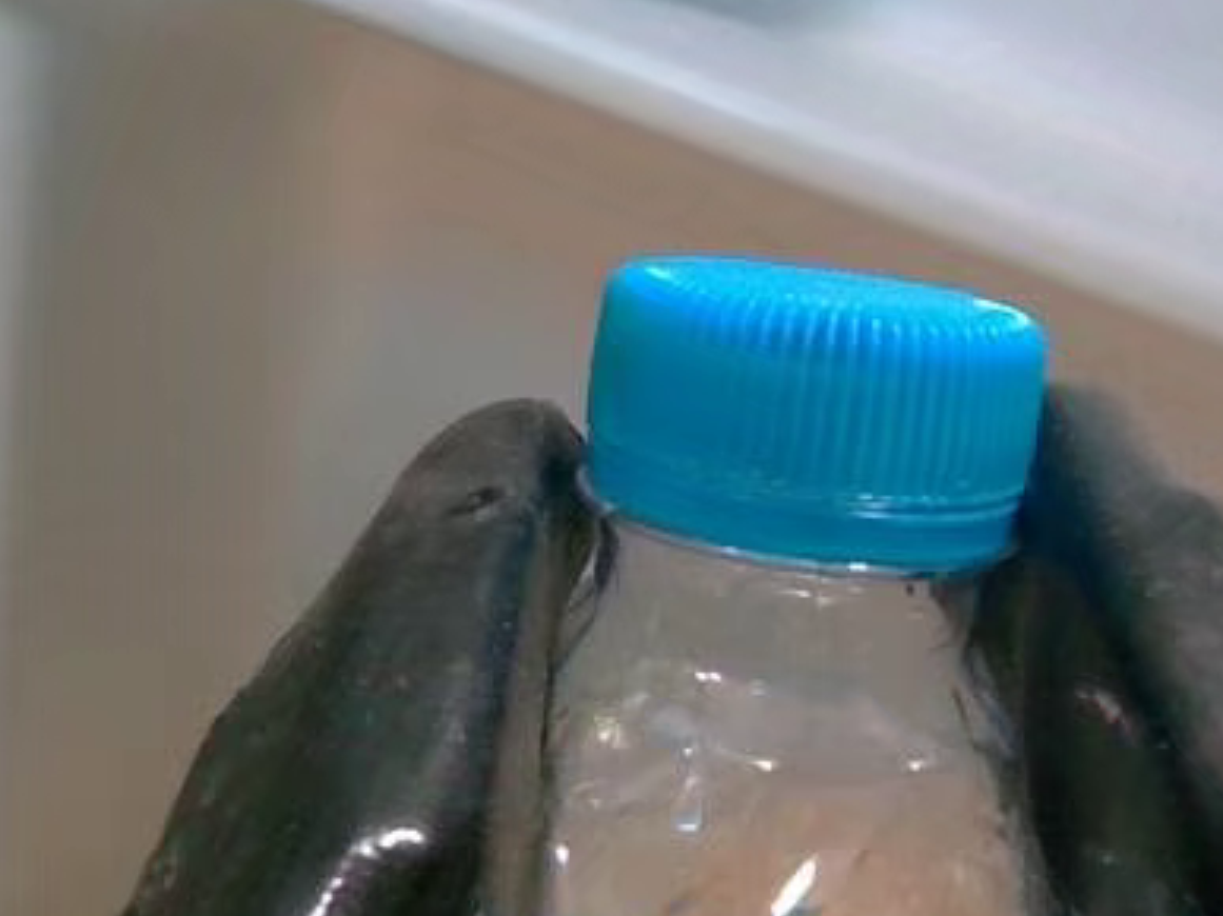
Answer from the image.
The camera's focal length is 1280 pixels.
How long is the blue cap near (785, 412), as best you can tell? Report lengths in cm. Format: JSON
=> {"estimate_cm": 2.9}
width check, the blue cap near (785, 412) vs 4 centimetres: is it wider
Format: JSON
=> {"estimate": false}
